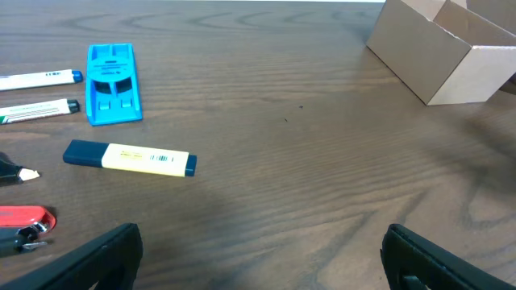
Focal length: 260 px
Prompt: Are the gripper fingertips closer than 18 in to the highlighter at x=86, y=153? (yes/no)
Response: yes

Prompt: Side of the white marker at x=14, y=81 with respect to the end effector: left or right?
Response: left

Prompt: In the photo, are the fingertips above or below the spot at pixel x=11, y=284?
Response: above

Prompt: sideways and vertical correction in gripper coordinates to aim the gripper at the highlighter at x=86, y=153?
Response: left: 15.6 cm, down: 3.8 cm

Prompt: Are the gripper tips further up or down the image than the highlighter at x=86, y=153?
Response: down

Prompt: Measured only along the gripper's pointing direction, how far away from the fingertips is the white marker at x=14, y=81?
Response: 22.0 cm

